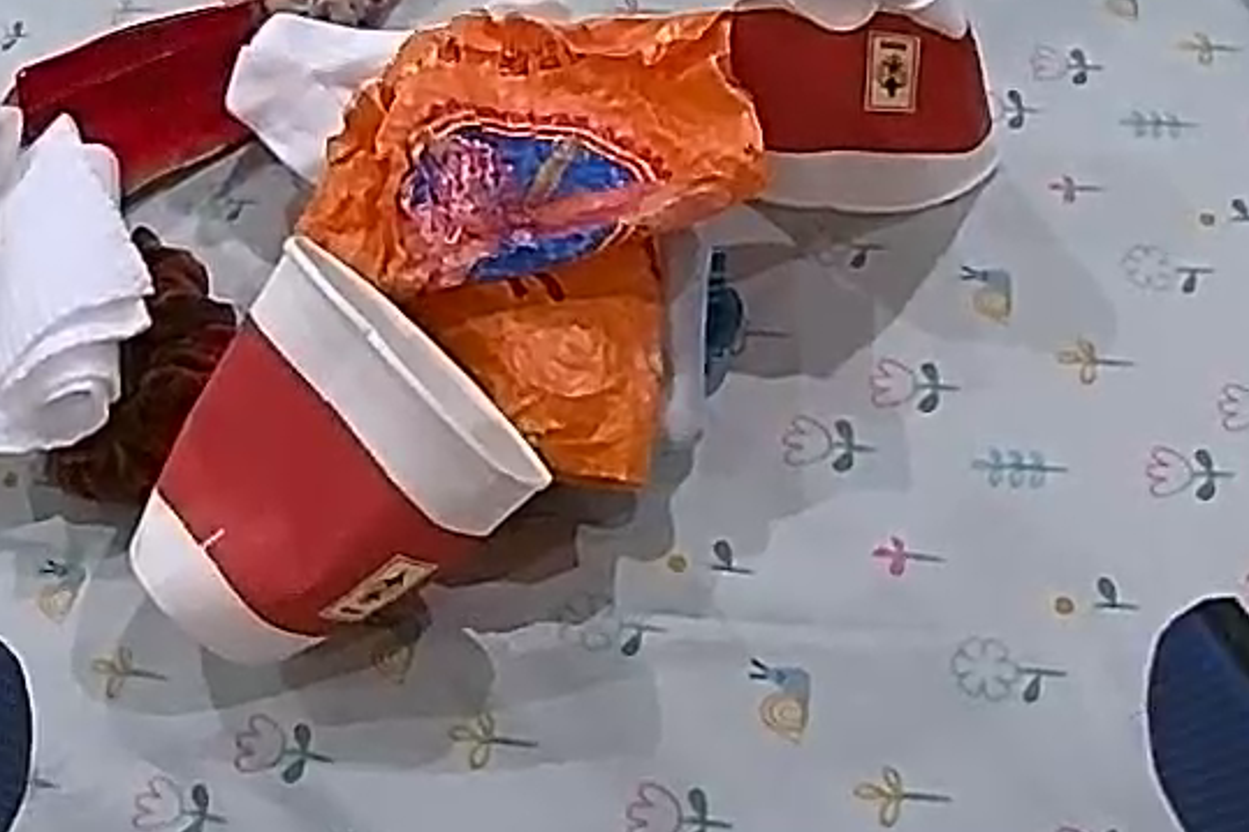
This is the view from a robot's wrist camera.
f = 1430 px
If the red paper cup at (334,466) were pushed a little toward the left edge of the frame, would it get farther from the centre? yes
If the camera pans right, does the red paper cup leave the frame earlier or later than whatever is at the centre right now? earlier
